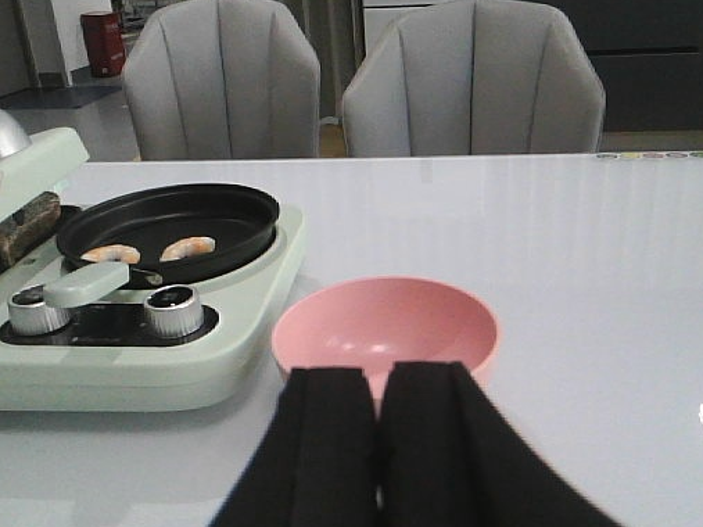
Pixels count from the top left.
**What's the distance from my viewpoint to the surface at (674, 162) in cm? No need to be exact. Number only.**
82

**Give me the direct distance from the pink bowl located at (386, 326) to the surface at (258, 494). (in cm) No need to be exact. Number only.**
36

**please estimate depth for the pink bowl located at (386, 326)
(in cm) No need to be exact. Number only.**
43

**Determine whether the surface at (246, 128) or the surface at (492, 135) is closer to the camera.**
surface at (492, 135)

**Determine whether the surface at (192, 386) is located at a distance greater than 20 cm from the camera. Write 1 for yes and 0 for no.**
1

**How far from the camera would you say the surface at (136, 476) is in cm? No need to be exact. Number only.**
39

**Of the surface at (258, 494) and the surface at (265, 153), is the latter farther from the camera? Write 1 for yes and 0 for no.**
1

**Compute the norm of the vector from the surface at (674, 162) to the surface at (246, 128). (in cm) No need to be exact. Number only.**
123

